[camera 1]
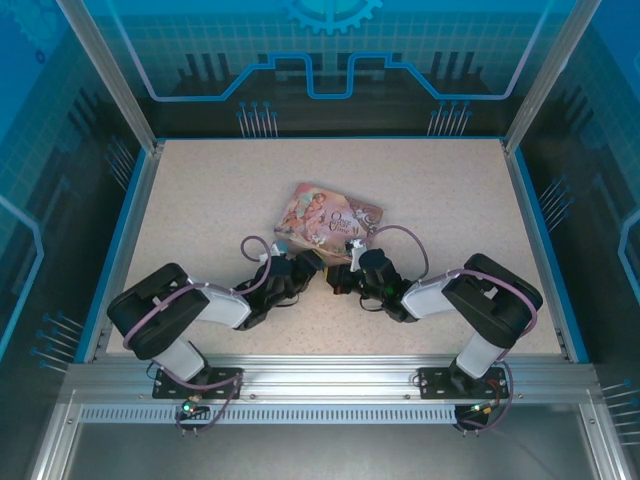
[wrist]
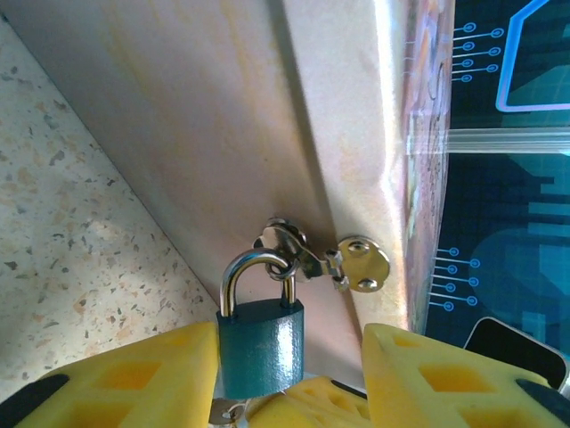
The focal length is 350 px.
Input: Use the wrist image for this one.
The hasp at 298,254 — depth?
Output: 0.092 m
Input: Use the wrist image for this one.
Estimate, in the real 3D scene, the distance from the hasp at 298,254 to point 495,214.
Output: 0.744 m
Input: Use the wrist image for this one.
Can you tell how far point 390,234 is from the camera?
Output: 0.080 m
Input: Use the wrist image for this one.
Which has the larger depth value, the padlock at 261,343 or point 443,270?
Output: Point 443,270
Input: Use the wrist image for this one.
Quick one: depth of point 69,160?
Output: 0.096 m
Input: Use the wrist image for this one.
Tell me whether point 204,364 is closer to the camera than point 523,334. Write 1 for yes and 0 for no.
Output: 1
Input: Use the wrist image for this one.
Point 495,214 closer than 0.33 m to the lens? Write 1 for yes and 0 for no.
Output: 0
